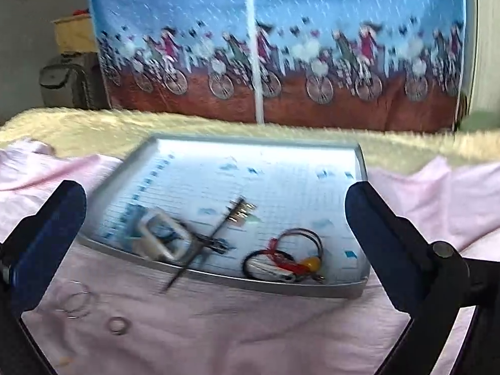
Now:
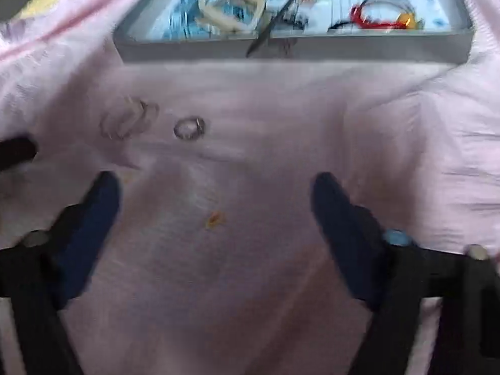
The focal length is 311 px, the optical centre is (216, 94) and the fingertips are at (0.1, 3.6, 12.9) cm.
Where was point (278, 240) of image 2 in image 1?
out of view
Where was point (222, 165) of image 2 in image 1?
[134, 362]
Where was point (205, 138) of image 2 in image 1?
[127, 336]
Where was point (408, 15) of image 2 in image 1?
[313, 258]
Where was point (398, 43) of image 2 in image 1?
[293, 288]
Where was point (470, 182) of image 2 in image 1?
out of view
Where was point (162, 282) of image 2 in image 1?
out of view
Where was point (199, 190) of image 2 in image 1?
out of view
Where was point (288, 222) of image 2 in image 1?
out of view
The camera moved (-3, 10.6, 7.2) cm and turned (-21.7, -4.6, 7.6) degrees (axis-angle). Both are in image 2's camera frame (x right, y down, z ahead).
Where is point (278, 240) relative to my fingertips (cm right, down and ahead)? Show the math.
Match in image 1: out of view, so can't triangulate
Depth ≈ 13.4 cm
Right of the camera ≈ 3.0 cm
Down from the camera ≈ 6.9 cm
From the fingertips = (right, down, depth) - fingertips = (3.0, 6.9, 13.4) - (0.1, 3.6, 12.9) = (2.9, 3.3, 0.5) cm
If I closed now, would that point be between the fingertips? no
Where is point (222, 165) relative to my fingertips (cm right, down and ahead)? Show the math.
Match in image 1: (134, 362)
Lens distortion: too large to triangulate
Depth ≈ 19.3 cm
Right of the camera = (x - centre x) × depth / focal length = (222 - 216) × 19.3 / 311 = 0.4 cm
Down from the camera = (y - centre y) × depth / focal length = (165 - 94) × 19.3 / 311 = 4.4 cm
From the fingertips = (right, down, depth) - fingertips = (0.4, 4.4, 19.3) - (0.1, 3.6, 12.9) = (0.3, 0.8, 6.4) cm
If I closed now, would that point be between the fingertips? no
